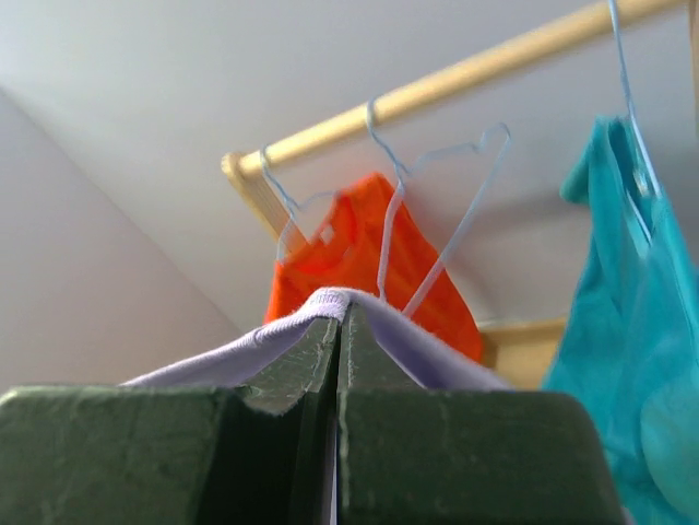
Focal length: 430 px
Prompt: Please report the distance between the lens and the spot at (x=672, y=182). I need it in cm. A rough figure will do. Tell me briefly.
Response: The camera is separated from the spot at (x=672, y=182) by 64 centimetres.

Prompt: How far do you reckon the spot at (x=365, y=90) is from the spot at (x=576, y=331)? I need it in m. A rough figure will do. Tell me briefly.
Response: The straight-line distance between the spot at (x=365, y=90) and the spot at (x=576, y=331) is 0.50 metres.

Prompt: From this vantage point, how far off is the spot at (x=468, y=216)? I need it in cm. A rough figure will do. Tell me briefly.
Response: From where the picture was taken, the spot at (x=468, y=216) is about 76 centimetres away.

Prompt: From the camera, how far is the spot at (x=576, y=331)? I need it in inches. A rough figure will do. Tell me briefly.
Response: Seen from the camera, the spot at (x=576, y=331) lies at a depth of 26 inches.

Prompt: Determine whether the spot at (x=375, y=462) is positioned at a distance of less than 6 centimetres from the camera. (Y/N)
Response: Y

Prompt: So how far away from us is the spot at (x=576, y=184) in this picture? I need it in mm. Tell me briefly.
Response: Seen from the camera, the spot at (x=576, y=184) lies at a depth of 667 millimetres.

